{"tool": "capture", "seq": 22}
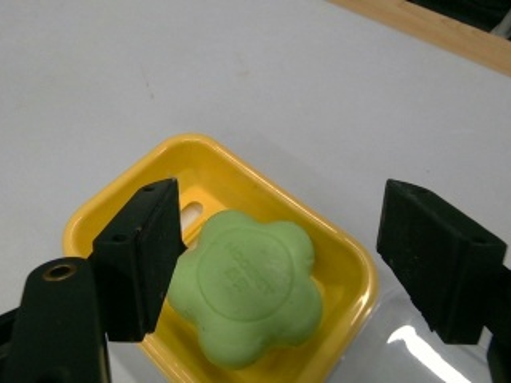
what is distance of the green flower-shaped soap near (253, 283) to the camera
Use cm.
Approximately 13.5 cm
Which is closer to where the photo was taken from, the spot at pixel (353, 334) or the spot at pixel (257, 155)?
The spot at pixel (353, 334)
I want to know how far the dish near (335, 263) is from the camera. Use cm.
Approximately 16.0 cm
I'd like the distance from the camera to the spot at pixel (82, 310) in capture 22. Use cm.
Approximately 5.7 cm
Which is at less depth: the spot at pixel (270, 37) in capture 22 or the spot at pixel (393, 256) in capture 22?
The spot at pixel (393, 256) in capture 22
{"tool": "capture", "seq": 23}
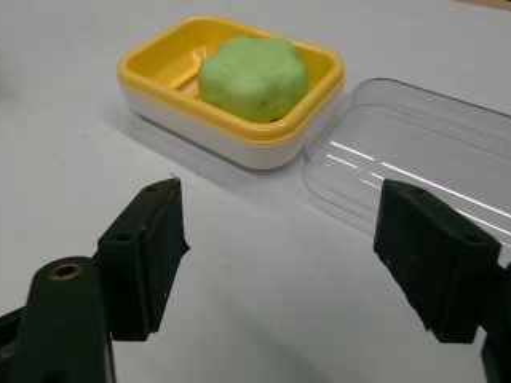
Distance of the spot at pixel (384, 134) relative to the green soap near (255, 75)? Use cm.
Approximately 9.2 cm
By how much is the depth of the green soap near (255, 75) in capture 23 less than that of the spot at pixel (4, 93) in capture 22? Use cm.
6.8 cm
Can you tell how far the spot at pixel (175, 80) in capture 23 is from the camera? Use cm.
Approximately 25.2 cm
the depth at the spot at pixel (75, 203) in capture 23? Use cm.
Approximately 19.4 cm
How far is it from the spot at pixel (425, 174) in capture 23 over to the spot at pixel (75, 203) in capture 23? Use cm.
Approximately 20.0 cm
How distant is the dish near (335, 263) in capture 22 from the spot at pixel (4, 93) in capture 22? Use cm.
Approximately 26.9 cm
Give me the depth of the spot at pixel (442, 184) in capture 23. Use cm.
Approximately 19.5 cm
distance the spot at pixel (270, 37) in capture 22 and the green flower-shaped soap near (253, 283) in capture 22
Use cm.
Approximately 22.5 cm
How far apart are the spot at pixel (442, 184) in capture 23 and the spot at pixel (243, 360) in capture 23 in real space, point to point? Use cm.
Approximately 14.2 cm
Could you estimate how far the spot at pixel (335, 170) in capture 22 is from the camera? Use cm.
Approximately 21.9 cm
